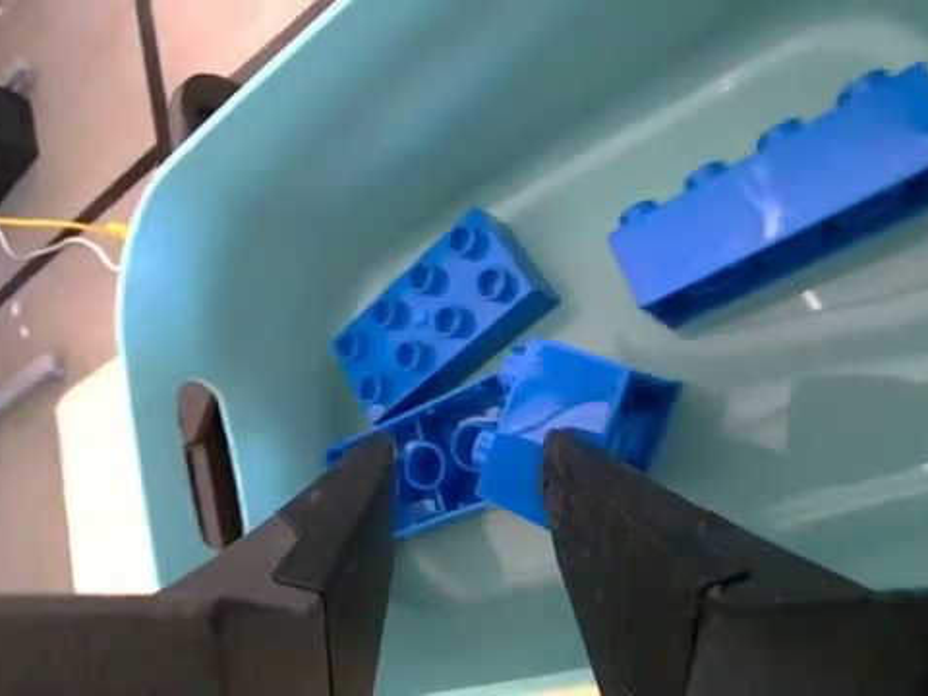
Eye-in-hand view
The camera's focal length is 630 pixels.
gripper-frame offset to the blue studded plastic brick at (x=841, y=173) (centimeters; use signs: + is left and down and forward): [-6.9, -4.7, 2.7]
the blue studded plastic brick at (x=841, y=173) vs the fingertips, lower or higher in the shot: higher
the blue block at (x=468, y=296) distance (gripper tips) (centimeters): 7.2
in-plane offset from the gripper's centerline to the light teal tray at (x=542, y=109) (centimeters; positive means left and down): [-2.0, -6.0]
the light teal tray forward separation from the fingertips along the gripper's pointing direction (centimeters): 7.7
